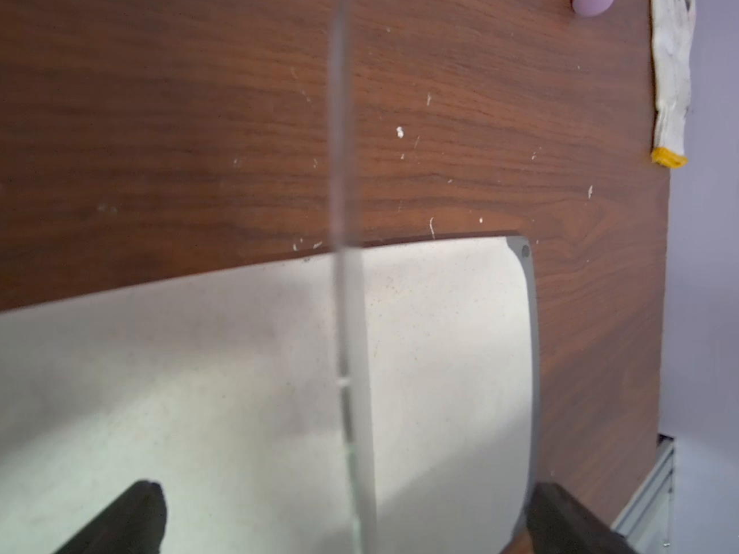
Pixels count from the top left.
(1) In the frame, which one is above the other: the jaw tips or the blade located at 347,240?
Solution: the blade located at 347,240
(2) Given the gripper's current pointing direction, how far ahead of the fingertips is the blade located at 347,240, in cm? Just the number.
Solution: 9
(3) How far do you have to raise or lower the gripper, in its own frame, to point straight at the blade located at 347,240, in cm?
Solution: 2 up
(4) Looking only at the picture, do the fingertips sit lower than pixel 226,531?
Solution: no
